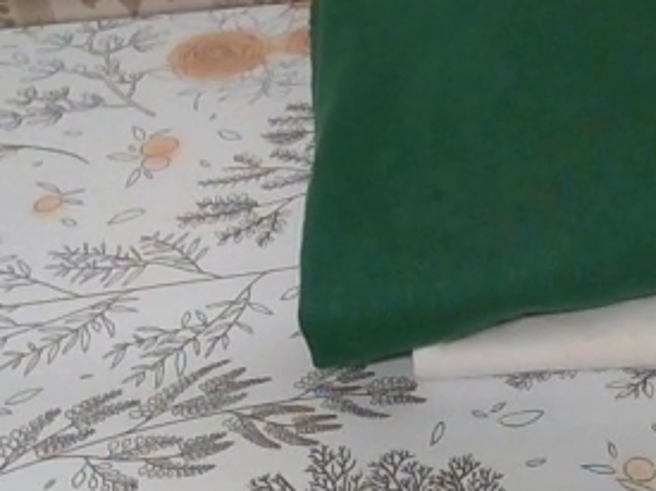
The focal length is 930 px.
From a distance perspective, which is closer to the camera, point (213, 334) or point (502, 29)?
point (213, 334)

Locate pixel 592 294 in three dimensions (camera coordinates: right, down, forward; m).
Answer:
(0.063, 0.011, 0.216)

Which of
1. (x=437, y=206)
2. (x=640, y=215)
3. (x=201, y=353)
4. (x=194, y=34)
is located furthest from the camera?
(x=194, y=34)

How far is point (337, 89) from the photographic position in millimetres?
284

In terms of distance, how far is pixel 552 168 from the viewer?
0.771ft

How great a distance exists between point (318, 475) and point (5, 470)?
0.254 feet

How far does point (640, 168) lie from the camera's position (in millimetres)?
225

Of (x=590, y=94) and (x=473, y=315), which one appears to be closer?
(x=473, y=315)

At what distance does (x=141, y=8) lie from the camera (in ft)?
1.519

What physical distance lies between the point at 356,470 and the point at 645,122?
116 millimetres

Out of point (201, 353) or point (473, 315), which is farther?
point (201, 353)

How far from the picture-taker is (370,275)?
225 millimetres

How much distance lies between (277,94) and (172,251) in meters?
0.092

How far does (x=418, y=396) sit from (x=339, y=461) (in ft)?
0.089

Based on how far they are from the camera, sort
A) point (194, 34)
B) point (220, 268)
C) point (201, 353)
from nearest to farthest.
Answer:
point (201, 353) → point (220, 268) → point (194, 34)

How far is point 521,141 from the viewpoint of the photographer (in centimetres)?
24.5

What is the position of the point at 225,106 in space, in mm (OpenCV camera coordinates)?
(-36, -51, 357)

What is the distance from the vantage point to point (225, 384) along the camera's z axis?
0.248 metres

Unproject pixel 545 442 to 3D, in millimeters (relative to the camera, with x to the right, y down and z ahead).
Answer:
(52, 48, 219)

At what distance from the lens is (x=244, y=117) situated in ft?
1.147

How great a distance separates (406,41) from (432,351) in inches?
4.33

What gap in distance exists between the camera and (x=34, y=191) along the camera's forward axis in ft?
1.082

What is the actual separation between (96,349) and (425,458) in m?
0.100
